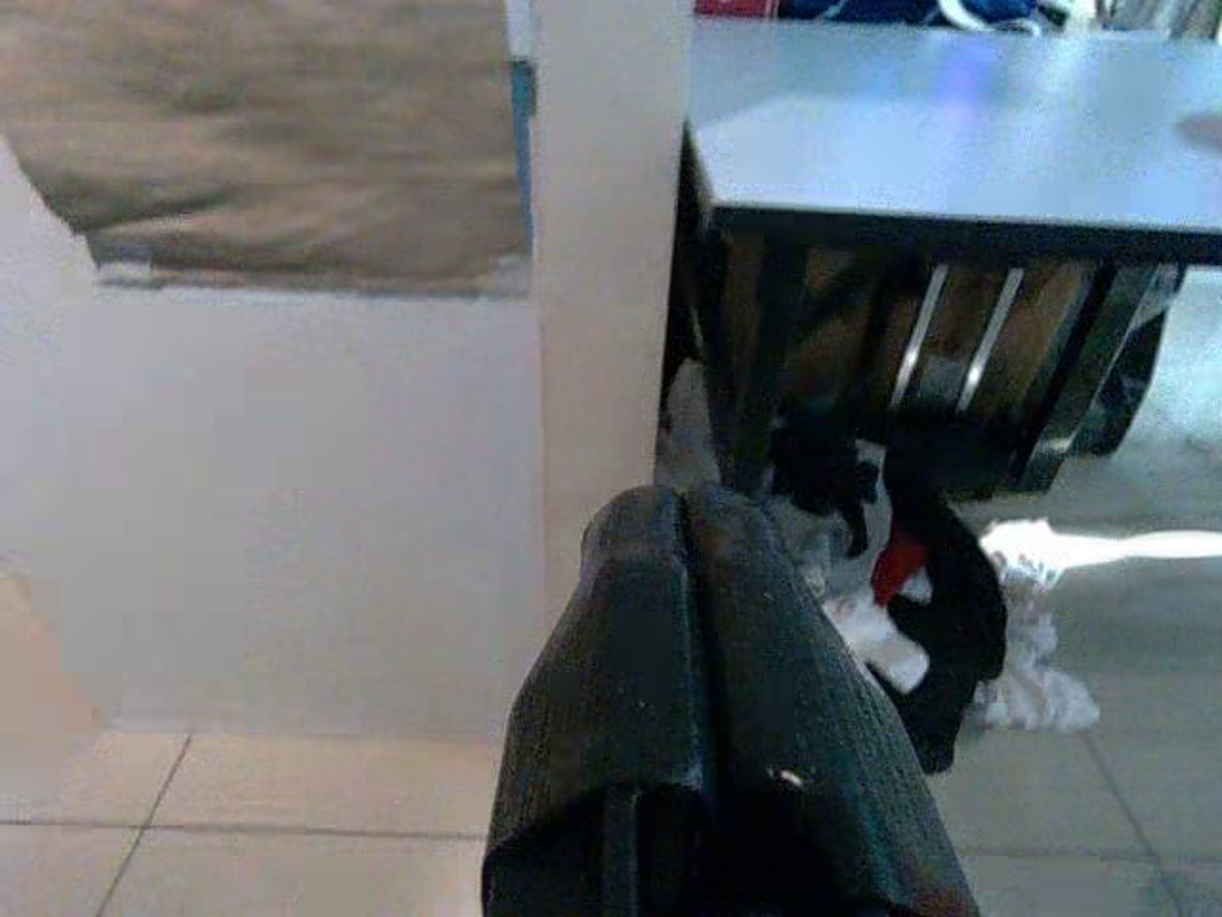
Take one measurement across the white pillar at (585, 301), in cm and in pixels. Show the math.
Physical size ≈ 9.1 cm
Endpoints: (538, 301), (666, 302)
Size in the image = √((666 − 538)² + (302 − 301)²) = 128 px
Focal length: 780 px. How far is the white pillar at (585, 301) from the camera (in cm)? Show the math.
Distance from the camera = focal length × physical size / size in the image = 780 × 9.1 / 128 = 55.5 cm
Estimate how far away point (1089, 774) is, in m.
0.916
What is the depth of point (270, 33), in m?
0.443
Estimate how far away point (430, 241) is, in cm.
52.7
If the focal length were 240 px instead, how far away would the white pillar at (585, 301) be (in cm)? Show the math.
Distance from the camera = focal length × physical size / size in the image = 240 × 9.1 / 128 = 17.1 cm
